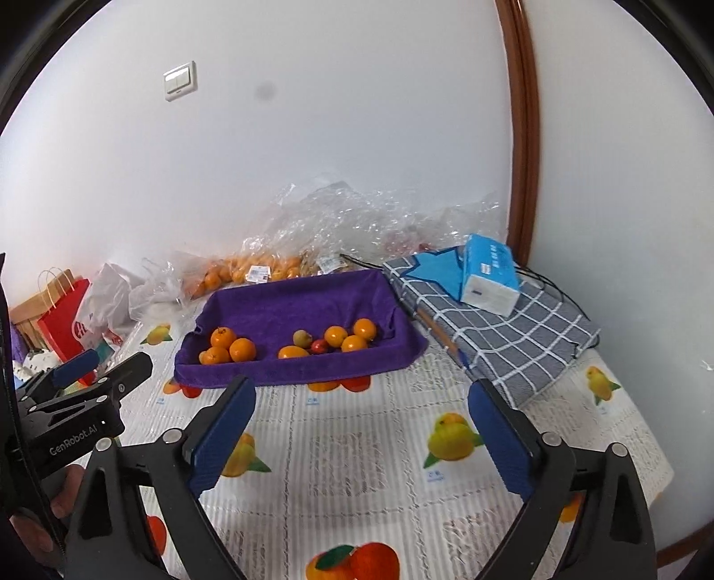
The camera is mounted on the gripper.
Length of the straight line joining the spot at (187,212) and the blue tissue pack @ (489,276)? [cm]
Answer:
I'd say 68.8 cm.
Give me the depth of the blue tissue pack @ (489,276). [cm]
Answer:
The depth is 37.8 cm.
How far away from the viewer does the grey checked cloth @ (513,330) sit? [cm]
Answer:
I'd say 37.3 cm.
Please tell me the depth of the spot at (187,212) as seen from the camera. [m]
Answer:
0.566 m.
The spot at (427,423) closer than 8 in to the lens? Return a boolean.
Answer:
false
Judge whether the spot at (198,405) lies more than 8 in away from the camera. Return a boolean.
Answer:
true
